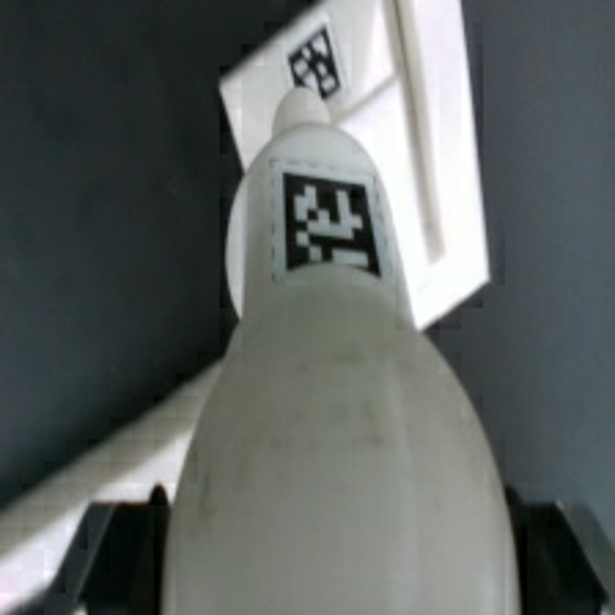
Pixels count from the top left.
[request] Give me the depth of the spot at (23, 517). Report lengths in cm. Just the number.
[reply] 25.8
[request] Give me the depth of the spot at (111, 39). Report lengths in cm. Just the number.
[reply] 20.9
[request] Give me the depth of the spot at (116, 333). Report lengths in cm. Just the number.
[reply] 24.5
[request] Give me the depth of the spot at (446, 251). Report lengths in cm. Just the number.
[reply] 22.9
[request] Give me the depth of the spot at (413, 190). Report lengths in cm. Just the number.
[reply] 22.9
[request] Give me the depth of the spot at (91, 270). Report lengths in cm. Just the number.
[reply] 23.5
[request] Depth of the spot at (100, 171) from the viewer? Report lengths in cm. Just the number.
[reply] 22.3
